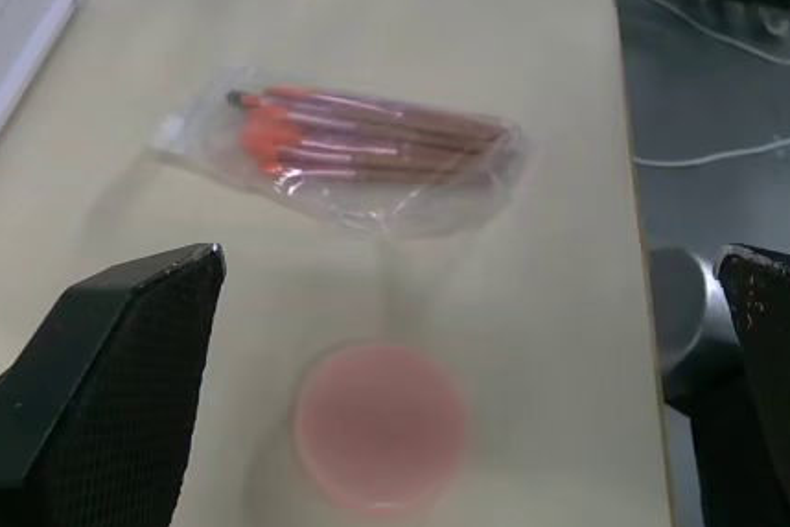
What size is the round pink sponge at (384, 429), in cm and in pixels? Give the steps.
Actual size ≈ 5.4 cm
Endpoints: (295, 429), (466, 429)
Size in pixels = 466 − 295 = 171 px
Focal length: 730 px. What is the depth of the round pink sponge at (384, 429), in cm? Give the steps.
Distance from the camera = focal length × actual size ÷ size in pixels = 730 × 5.4 ÷ 171 = 23.1 cm
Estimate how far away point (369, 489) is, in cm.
21.5
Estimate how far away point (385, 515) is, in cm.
21.8
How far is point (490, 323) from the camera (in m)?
0.265
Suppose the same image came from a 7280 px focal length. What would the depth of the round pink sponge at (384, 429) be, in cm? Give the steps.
Distance from the camera = focal length × actual size ÷ size in pixels = 7280 × 5.4 ÷ 171 = 229.9 cm
